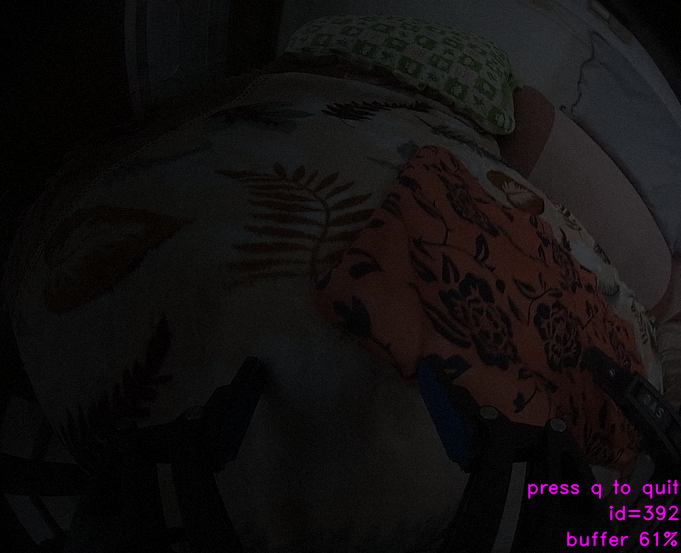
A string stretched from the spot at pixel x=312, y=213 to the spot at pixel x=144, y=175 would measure 17.5 centimetres.
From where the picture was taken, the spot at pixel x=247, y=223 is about 17.4 centimetres away.
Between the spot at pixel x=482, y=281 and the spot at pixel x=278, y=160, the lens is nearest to the spot at pixel x=482, y=281.
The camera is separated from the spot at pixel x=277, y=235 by 17.0 centimetres.
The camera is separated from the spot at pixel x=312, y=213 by 19.0 centimetres.
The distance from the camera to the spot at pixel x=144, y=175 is 18.0 centimetres.
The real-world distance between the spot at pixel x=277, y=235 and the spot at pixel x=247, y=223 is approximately 2.6 centimetres.
